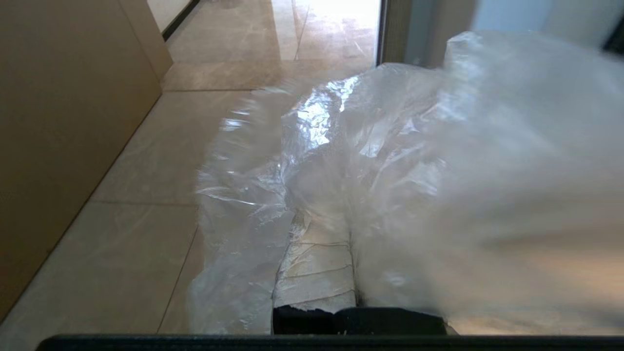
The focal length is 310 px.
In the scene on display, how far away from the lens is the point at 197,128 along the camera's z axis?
1.218 meters

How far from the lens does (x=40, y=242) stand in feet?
2.791

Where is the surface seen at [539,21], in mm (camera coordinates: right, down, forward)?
(342, -234, 467)

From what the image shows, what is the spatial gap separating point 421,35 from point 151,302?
1.194 metres

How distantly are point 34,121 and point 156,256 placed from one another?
1.586 ft

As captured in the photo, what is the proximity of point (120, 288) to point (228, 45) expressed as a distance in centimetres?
132.3

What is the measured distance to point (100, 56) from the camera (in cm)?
104.4

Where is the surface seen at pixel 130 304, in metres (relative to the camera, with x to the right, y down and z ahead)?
(-0.453, 0.319, 0.776)

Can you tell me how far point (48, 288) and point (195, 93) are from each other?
890mm

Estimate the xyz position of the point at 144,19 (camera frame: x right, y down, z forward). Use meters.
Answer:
(-0.699, -0.650, 1.295)

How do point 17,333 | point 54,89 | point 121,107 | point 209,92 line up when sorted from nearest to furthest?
point 17,333, point 54,89, point 121,107, point 209,92

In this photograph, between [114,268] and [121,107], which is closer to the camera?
[114,268]

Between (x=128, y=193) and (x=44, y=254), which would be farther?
(x=128, y=193)

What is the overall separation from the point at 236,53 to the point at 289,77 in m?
0.390

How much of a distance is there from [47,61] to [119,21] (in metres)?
0.364

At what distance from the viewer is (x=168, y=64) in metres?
1.527

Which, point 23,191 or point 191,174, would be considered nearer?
point 23,191

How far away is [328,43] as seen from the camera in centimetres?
161.6

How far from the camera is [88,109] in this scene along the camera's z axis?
1001 mm

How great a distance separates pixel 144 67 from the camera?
4.172 ft

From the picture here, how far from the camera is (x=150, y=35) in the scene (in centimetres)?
133.4

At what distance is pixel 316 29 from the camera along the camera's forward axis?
1729 millimetres

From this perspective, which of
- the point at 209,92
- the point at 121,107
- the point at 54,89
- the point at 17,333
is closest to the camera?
the point at 17,333
